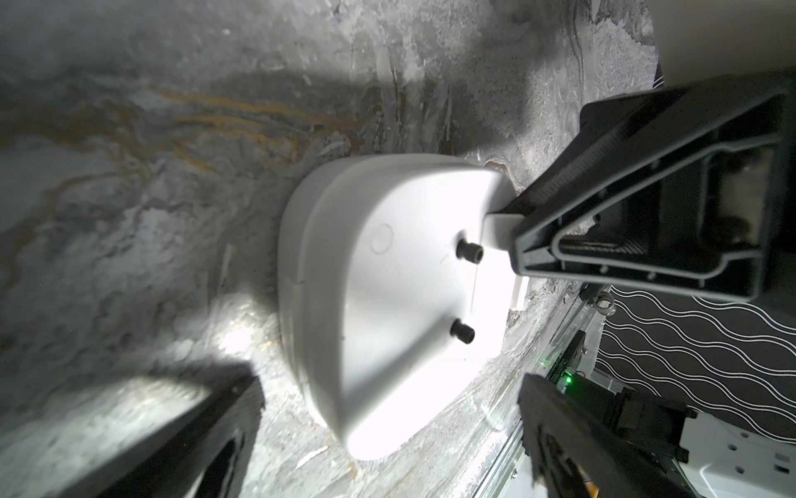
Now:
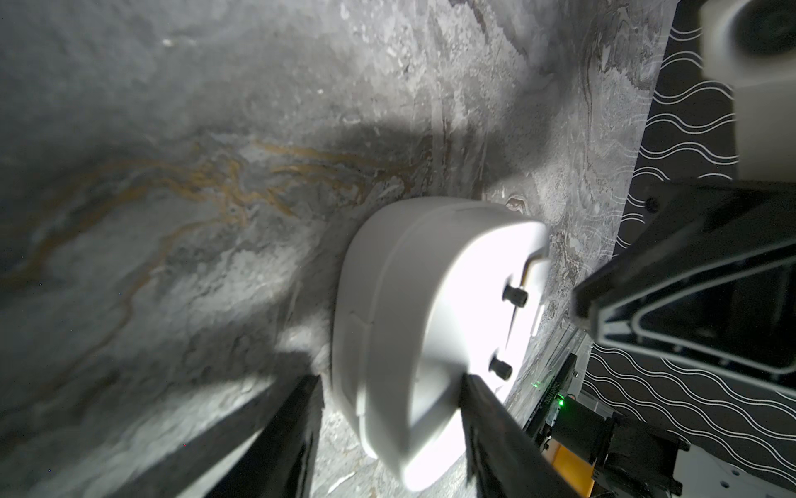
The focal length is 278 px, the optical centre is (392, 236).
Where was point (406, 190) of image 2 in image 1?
[353, 148]
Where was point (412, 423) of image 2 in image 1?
[347, 389]
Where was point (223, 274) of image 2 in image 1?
[130, 234]
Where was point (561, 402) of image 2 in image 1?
[568, 379]
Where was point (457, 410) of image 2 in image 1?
[409, 373]
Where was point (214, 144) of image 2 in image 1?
[95, 87]
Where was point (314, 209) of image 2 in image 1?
[236, 166]
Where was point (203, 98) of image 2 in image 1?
[72, 33]
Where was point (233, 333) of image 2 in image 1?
[154, 298]
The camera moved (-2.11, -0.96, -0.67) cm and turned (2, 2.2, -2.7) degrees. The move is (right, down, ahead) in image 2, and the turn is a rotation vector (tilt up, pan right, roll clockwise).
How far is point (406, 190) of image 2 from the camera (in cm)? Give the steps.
Same point in image 1: (353, 148)
Lens distortion: small
Corrected for the turn = (353, 148) rotated by (-2, -2.2, 2.7) degrees = (346, 156)
Parallax in x = 346 − 406 = -60 px
Pixels from centre = 346 − 392 = -46 px
Depth = (focal length × move right − pixels from centre × move ahead) ÷ parallax = (278 × (-2.11) − (-46) × (-0.67)) ÷ (-60) = (-586.58 − 30.82) ÷ (-60) = -617.4 ÷ (-60) = 10.3 cm
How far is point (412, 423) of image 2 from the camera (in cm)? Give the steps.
Same point in image 1: (347, 389)
Lens distortion: small, but non-square pixels can throw off triangulation
Depth by eye ≈ 7.4 cm
